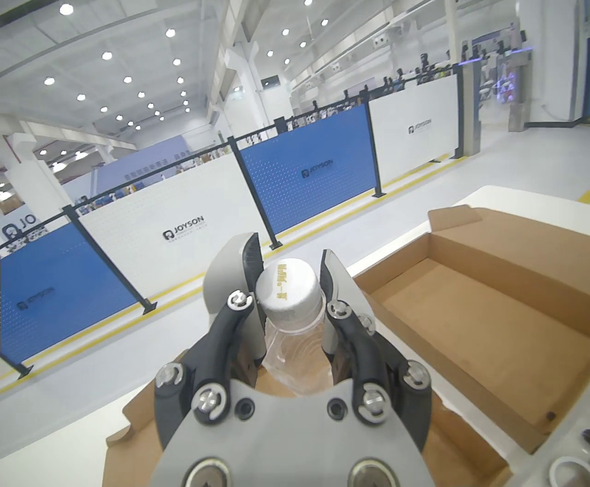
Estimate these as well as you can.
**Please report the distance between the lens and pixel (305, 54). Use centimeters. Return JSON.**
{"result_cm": 387.0}

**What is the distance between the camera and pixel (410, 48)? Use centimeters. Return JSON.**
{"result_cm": 372.7}

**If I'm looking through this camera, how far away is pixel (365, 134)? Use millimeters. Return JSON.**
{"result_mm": 2398}

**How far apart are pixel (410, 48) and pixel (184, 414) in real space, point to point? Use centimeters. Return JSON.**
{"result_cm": 570.0}

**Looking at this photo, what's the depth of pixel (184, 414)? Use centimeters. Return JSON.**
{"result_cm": 6.4}

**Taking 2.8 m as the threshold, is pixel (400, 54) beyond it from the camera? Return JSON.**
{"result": true}

